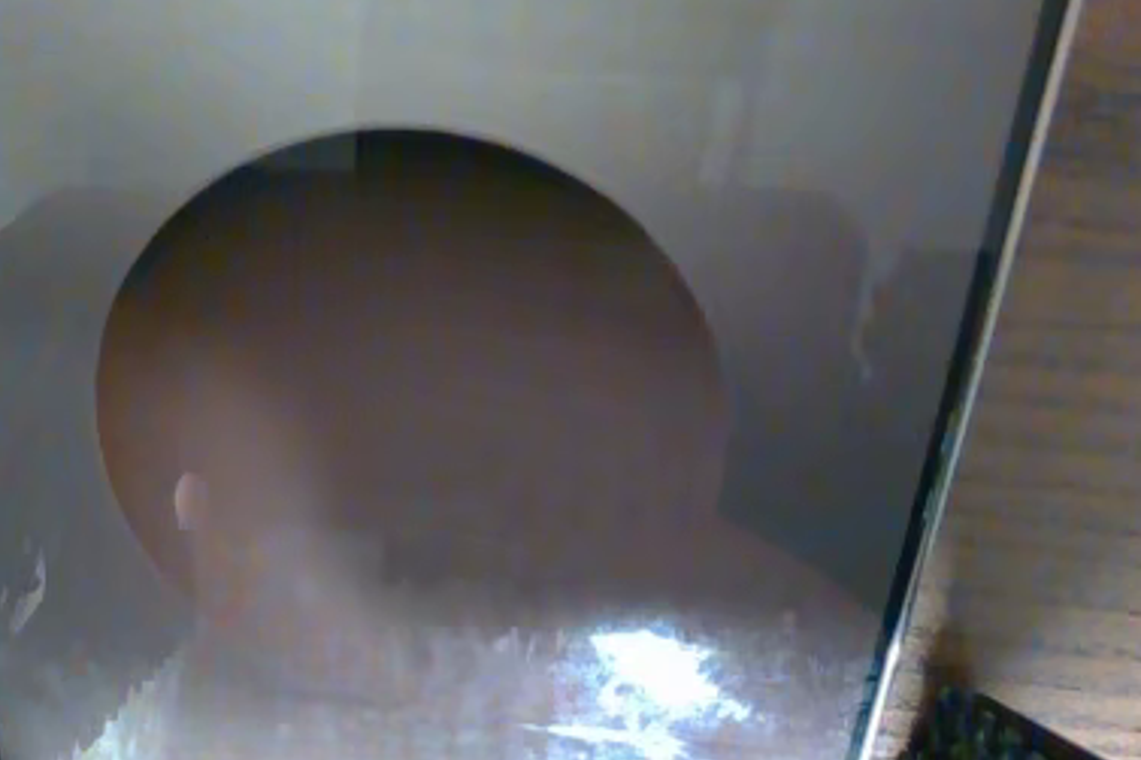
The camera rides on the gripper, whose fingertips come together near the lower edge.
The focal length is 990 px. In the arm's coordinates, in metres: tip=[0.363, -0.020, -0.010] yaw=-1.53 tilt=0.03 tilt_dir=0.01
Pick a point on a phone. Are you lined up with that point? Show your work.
Phone: at (428, 189)
Spot straight below the gripper: (448, 746)
Offset right in the picture ≈ -0.002 m
Offset up in the picture ≈ 0.054 m
Picture right, in the arm's axes = (cos(yaw), sin(yaw)) = (cos(-1.53), sin(-1.53)) = (0.041, -0.999)
Picture up, in the arm's axes = (-sin(yaw), cos(yaw)) = (0.999, 0.041)
Move = offset right × picture right + offset up × picture up = -0.002 × (0.041, -0.999) + 0.054 × (0.999, 0.041) = (0.054, 0.004) m
Target = tip + move = (0.363, -0.020) + (0.054, 0.004) = (0.417, -0.016) m
Distance to move = √(0.054² + 0.004²) = 0.054 m
Lined up (within 0.02 m)? 0.054 ≥ 0.02, so no
